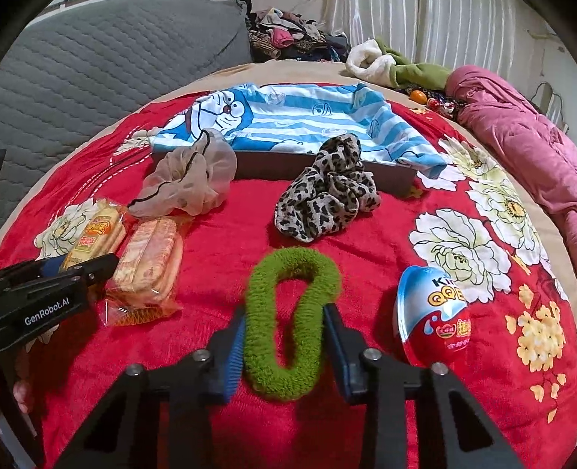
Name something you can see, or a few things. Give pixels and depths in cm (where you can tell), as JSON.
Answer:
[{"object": "chocolate egg", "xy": [434, 315], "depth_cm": 9.4}, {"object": "leopard scrunchie", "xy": [327, 187], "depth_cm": 16.5}, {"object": "pink quilt", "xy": [523, 139]}, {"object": "green scrunchie", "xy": [290, 319], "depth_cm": 12.3}]

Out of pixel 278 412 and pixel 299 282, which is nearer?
pixel 278 412

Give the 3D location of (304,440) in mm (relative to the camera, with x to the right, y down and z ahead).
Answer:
(8, 98, 77)

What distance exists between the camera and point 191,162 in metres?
0.171

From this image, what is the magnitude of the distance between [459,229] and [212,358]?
22.9 centimetres

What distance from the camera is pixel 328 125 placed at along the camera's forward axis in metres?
0.338

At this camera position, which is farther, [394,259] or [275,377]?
[394,259]

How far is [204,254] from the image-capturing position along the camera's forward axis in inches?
6.33

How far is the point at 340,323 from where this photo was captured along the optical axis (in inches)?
3.88

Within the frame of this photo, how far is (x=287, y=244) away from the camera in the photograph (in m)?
0.163

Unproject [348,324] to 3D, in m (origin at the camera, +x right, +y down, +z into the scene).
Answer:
(0.035, 0.051, 0.123)

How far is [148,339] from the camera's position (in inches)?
4.41

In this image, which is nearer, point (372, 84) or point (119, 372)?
point (119, 372)

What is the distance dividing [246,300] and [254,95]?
1.259ft

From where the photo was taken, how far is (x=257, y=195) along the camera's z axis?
21.1cm

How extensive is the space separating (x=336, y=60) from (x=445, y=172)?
6.166ft

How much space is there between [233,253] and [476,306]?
189 millimetres

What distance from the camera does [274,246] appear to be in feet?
0.539
